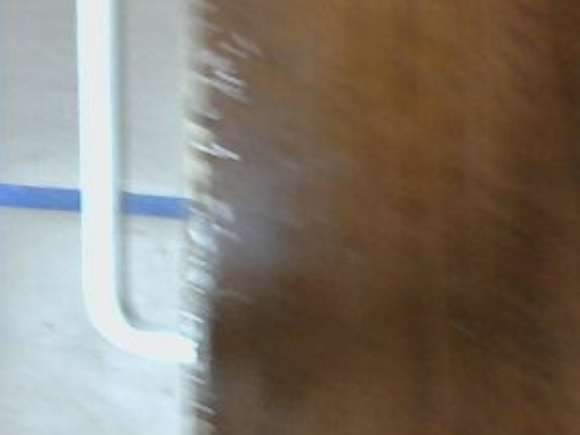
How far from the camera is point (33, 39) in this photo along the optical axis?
1.382ft

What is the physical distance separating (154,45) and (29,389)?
16.7 centimetres

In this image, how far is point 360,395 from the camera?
21.9 cm

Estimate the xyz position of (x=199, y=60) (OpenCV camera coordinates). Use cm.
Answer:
(-2.0, -3.5, 21.0)

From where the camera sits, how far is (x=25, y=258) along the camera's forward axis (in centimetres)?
43.3

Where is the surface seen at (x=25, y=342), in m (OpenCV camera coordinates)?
(-0.121, 0.057, 0.437)

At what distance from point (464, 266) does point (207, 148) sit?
64mm

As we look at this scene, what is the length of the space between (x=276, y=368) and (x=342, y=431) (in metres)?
0.022

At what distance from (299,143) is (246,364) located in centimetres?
5.2

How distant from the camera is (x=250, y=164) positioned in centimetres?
21.3

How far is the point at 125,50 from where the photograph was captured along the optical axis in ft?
1.379

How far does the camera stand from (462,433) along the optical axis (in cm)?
22.0

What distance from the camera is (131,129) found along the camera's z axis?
42.4 cm

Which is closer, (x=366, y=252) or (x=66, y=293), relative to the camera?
(x=366, y=252)

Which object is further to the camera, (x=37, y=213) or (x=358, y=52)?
(x=37, y=213)

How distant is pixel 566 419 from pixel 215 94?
0.363 ft

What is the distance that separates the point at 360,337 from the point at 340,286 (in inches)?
0.51

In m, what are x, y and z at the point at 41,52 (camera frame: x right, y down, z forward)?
(-0.109, -0.073, 0.422)

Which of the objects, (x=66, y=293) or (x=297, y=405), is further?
(x=66, y=293)

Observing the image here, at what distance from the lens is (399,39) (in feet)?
0.685

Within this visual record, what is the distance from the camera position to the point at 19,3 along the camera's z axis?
16.52 inches
